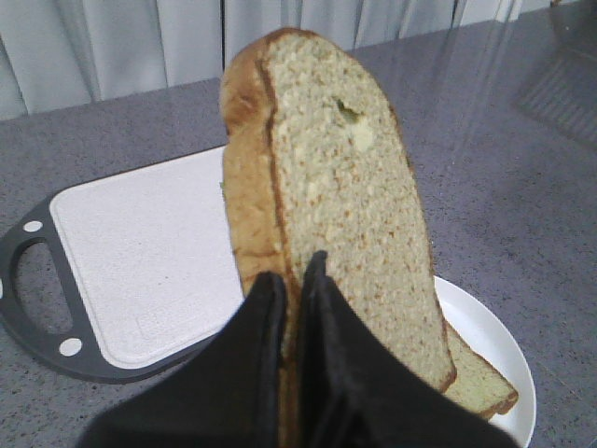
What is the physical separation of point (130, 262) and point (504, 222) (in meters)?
0.382

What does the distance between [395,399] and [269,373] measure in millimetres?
23

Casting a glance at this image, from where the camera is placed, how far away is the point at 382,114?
0.197m

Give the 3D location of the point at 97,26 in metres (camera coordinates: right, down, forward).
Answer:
(-0.253, -0.222, 0.579)

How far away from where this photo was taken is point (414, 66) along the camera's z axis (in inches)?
31.72

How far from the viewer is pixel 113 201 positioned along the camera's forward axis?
0.470 m

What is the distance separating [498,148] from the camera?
0.614 metres

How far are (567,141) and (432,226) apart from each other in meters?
0.302

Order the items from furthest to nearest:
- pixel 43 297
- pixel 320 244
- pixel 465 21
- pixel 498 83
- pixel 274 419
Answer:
pixel 465 21, pixel 498 83, pixel 43 297, pixel 320 244, pixel 274 419

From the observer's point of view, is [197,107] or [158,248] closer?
[158,248]

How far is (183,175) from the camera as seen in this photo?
510mm

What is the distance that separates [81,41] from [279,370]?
0.601 m

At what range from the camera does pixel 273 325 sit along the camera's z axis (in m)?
0.096

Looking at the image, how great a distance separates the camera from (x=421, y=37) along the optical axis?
91.7cm

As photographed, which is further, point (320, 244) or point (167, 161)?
point (167, 161)

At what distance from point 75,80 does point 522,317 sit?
0.588m

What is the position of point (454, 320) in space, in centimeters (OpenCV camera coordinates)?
(12.9, 9.7, 38.2)

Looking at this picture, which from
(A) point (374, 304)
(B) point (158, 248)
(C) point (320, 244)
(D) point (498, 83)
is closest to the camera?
(C) point (320, 244)

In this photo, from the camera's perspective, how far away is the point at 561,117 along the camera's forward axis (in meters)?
0.695

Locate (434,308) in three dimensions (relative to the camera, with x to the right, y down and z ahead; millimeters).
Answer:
(61, 48, 208)

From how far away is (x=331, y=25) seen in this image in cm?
79.6

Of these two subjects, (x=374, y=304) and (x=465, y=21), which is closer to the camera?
(x=374, y=304)

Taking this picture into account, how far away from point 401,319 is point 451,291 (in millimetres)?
232
